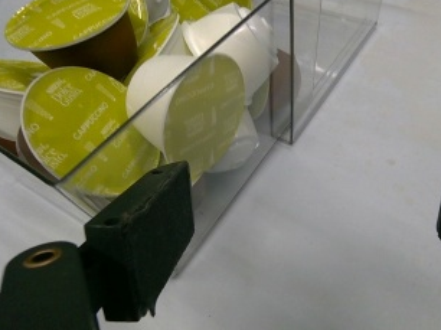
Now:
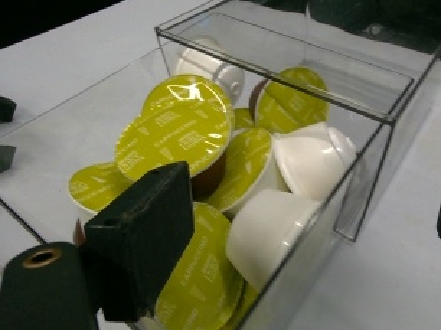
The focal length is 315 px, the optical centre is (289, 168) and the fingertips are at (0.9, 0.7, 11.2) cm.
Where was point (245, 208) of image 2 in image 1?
[138, 71]
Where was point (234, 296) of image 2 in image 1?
[146, 167]
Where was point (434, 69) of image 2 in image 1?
out of view
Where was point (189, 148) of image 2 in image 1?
[82, 17]
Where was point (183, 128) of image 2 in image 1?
[79, 3]
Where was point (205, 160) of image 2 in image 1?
[98, 26]
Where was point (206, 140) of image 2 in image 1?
[102, 10]
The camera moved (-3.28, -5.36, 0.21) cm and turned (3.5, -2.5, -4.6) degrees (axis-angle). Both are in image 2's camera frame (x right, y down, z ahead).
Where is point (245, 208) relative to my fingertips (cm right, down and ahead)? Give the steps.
In image 1: (138, 71)
Lens distortion: small
Without the rotation = (138, 71) rotated by (-3.5, 2.5, 4.6) degrees = (164, 83)
Parallax in y = 83 - 208 = -125 px
Pixels from centre = 83 - 168 = -85 px
Depth = (focal length · move down - pixels from centre · move ahead) / parallax = (315 · (-5.36) - (-85) · 0.21) / (-125) = (-1688.4 - (-17.85)) / (-125) = -1670.55 / (-125) = 13.4 cm
Right of the camera = (x - centre x) · depth / focal length = (245 - 289) · 13.4 / 315 = -1.9 cm
Down from the camera = (y - centre y) · depth / focal length = (208 - 168) · 13.4 / 315 = 1.7 cm
From the fingertips = (right, down, depth) - fingertips = (-1.9, 1.7, 13.4) - (0.9, 0.7, 11.2) = (-2.8, 1.0, 2.2) cm
If I closed now, would that point be between the fingertips? no
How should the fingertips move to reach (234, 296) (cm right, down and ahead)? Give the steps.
In image 1: (146, 167)
Lens distortion: small
Without the rotation = (146, 167) rotated by (-3.5, 2.5, 4.6) degrees = (162, 175)
Parallax in y = 175 - 296 = -121 px
Pixels from centre = 175 - 168 = 7 px
Depth = (focal length · move down - pixels from centre · move ahead) / parallax = (315 · (-5.36) - 7 · 0.21) / (-121) = (-1688.4 - 1.47) / (-121) = -1689.87 / (-121) = 14.0 cm
Right of the camera = (x - centre x) · depth / focal length = (234 - 289) · 14.0 / 315 = -2.4 cm
Down from the camera = (y - centre y) · depth / focal length = (296 - 168) · 14.0 / 315 = 5.7 cm
From the fingertips = (right, down, depth) - fingertips = (-2.4, 5.7, 14.0) - (0.9, 0.7, 11.2) = (-3.3, 5.0, 2.8) cm
If I closed now, would that point be between the fingertips? no
